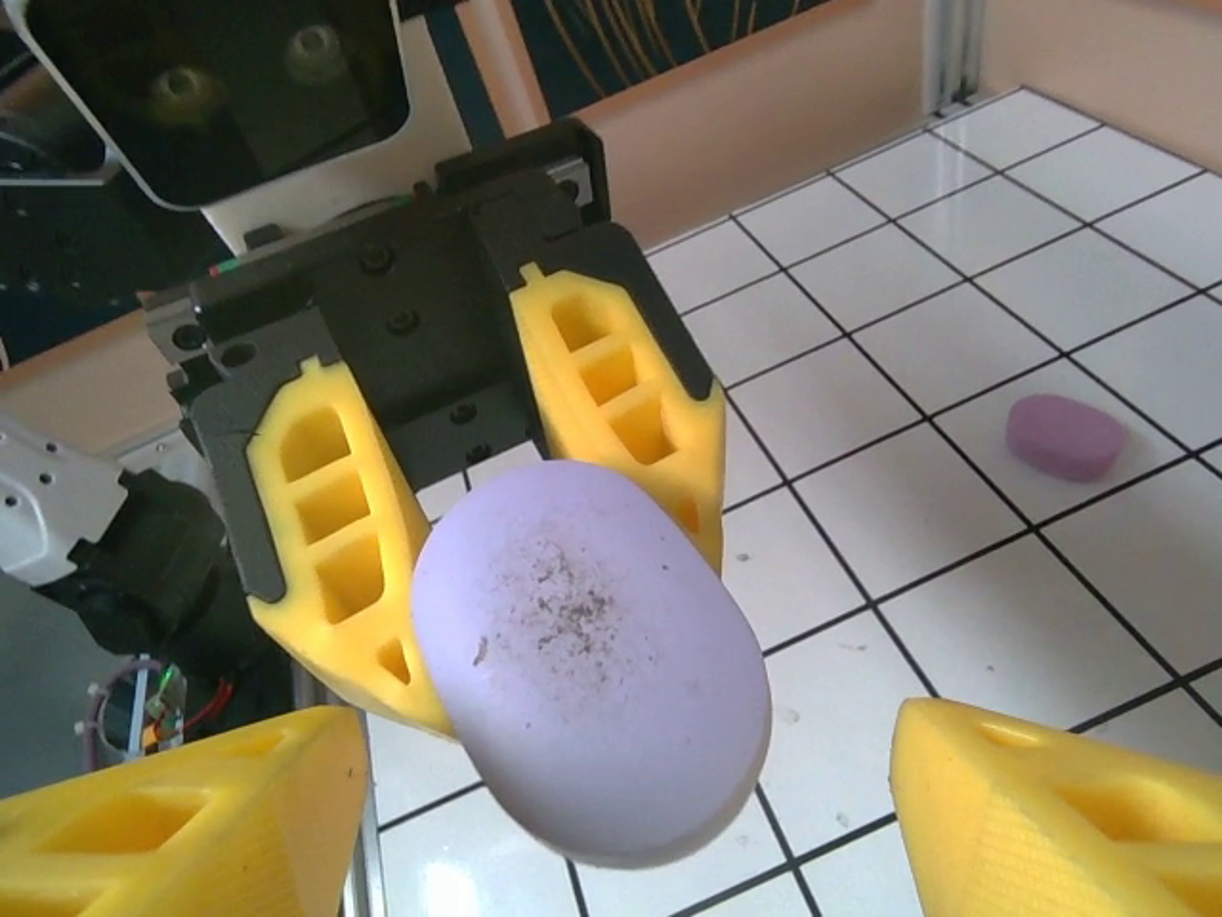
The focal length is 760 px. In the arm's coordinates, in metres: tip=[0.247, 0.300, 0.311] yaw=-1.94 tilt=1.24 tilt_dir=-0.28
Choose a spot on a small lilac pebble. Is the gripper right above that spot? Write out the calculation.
Small lilac pebble: pixel (1062, 438)
Going straight down, the gripper lands at: (627, 744)
Gap right in the image: about 0.194 m
Gap up in the image: about 0.263 m
Image right, in the arm's axes = (cos(yaw), sin(yaw)) = (cos(-1.94), sin(-1.94)) = (-0.361, -0.933)
Image up, in the arm's axes = (-sin(yaw), cos(yaw)) = (0.933, -0.361)
Move = gap right * image right + gap up * image up = 0.194 * (-0.361, -0.933) + 0.263 * (0.933, -0.361) = (0.175, -0.276) m
Goal = tip + move = (0.247, 0.300) + (0.175, -0.276) = (0.422, 0.024) m
Distance to move = sqrt(0.175^2 + (-0.276)^2) = 0.327 m
Lined up (within 0.02 m)? 0.327 >= 0.02, so no
